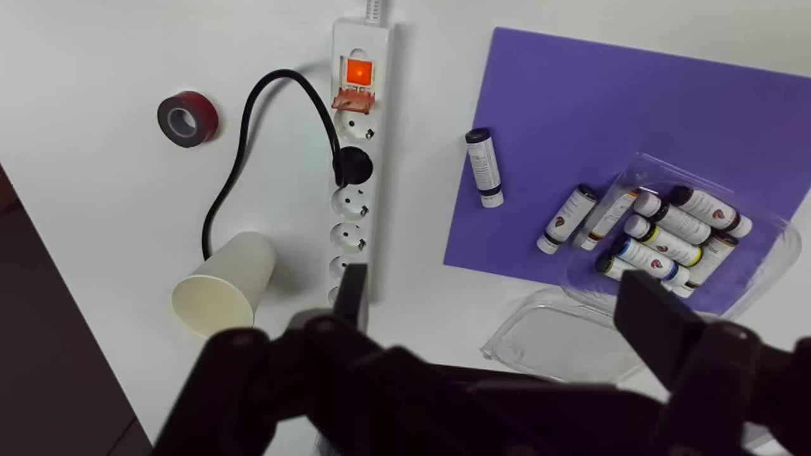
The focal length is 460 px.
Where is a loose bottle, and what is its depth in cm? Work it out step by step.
Pixel: (485, 167)
Endpoints: (475, 129), (492, 208)
Size in the image = sqrt((492 - 475)**2 + (208 - 129)**2) = 81 px
Physical size ~ 8.3 cm
Depth = focal length * physical size / size in the image = 460 * 8.3 / 81 = 47.1 cm
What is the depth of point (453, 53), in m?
0.423
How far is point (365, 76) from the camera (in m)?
0.408
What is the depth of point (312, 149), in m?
0.488
